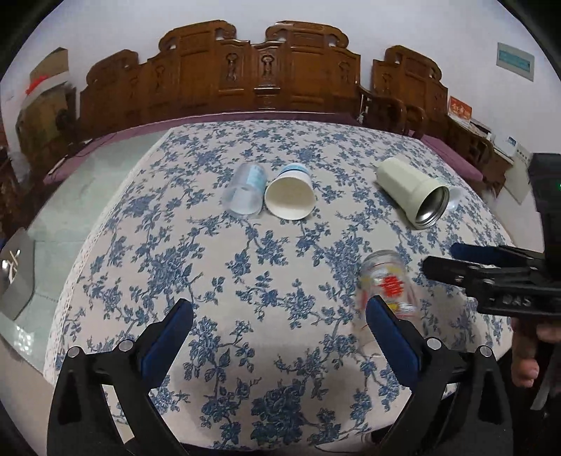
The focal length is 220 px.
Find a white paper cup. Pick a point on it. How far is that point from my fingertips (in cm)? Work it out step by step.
Where the fingertips would meet: pixel (279, 294), depth ≈ 13.1 cm
White paper cup: pixel (289, 196), depth ≈ 30.1 cm
Ahead = object depth - fingertip depth = 30.1 - 13.1 = 17.0 cm
Right of the fingertips ≈ 1.3 cm
Down from the fingertips ≈ -9.4 cm
Straight-line distance = sqrt(ahead^2 + right^2 + down^2) = sqrt(17.0^2 + 1.3^2 + (-9.4)^2) = 19.5 cm
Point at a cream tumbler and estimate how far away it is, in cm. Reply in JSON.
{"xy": [423, 196], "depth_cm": 26.9}
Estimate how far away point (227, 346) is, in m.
0.191
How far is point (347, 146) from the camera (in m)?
0.538
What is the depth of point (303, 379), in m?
0.172
